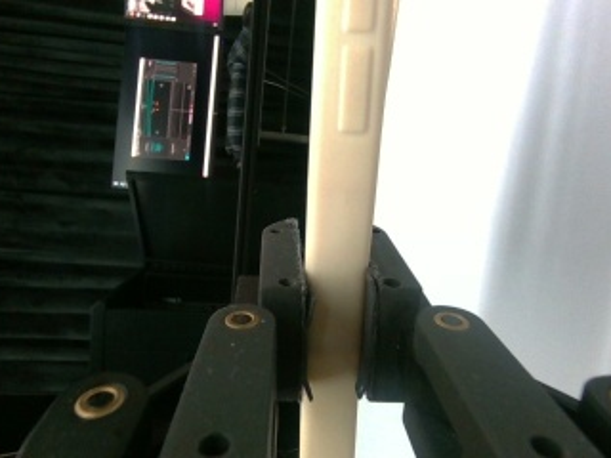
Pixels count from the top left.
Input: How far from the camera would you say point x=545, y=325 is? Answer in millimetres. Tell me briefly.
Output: Point x=545, y=325 lies at roughly 186 mm from the camera.
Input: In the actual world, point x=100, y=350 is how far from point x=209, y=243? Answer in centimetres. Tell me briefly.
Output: In the real scene, point x=100, y=350 and point x=209, y=243 are separated by 45.9 cm, point to point.
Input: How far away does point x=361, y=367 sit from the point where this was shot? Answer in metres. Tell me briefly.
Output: The depth of point x=361, y=367 is 0.084 m.
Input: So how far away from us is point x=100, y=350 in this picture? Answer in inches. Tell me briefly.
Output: The distance between the lens and point x=100, y=350 is 46.4 in.
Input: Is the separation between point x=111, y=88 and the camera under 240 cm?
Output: Yes
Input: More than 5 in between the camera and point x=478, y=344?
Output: No
